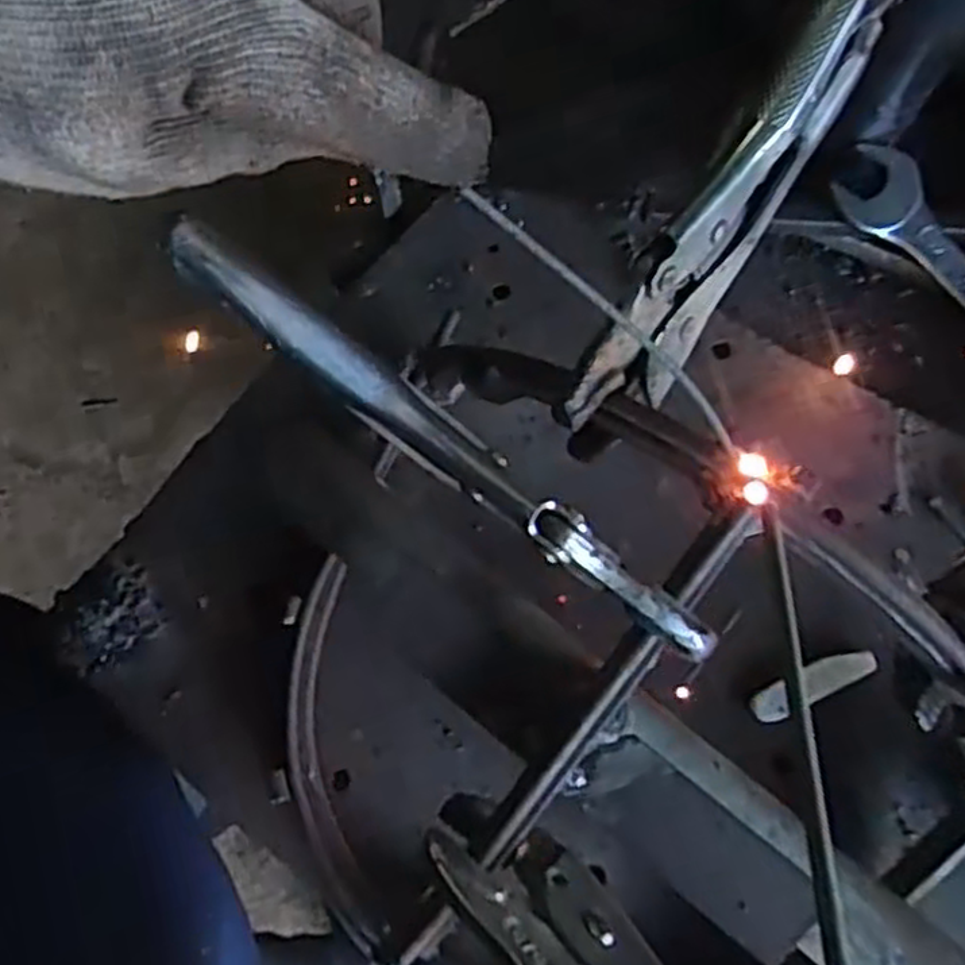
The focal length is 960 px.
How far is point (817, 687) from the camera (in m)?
0.352
